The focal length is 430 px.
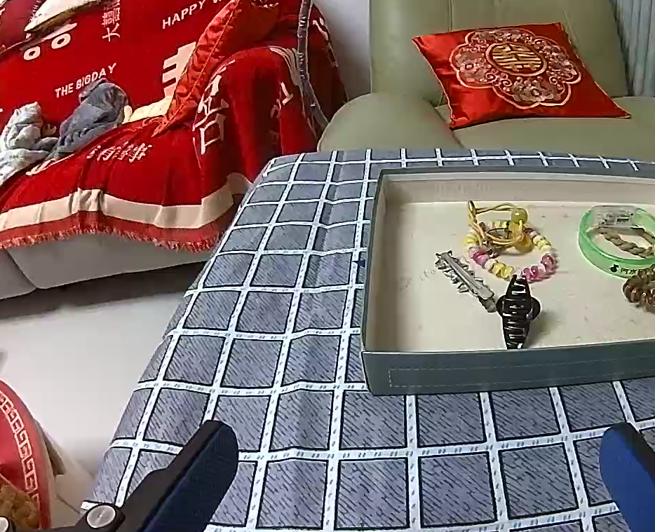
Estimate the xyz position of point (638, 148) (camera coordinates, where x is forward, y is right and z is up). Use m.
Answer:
(0.636, 0.566, 0.237)

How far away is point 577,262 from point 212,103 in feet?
2.533

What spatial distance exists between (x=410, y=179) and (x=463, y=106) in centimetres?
59.4

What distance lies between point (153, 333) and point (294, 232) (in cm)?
93.8

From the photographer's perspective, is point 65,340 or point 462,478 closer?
point 462,478

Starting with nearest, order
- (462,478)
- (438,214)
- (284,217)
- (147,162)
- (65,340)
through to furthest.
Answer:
(462,478), (438,214), (284,217), (147,162), (65,340)

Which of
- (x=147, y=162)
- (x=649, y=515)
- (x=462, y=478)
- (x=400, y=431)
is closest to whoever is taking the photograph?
(x=649, y=515)

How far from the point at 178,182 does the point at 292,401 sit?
823mm

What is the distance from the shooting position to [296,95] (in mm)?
846

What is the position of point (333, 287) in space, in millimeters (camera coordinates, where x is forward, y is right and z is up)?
(303, 4, -15)

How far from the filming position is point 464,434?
0.194 m

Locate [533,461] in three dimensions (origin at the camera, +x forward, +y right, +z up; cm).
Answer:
(17.2, 9.5, -9.3)

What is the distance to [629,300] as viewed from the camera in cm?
23.2

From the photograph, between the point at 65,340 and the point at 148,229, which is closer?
the point at 148,229

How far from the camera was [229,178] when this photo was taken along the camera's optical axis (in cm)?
91.0

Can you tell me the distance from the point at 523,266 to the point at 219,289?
22.0 cm

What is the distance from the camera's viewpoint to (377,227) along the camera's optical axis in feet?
1.016

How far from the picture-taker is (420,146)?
669 mm

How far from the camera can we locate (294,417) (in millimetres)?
220

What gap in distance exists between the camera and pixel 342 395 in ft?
0.745

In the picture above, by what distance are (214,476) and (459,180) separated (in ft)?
1.078

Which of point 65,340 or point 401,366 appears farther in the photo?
point 65,340

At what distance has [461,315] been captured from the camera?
255 millimetres
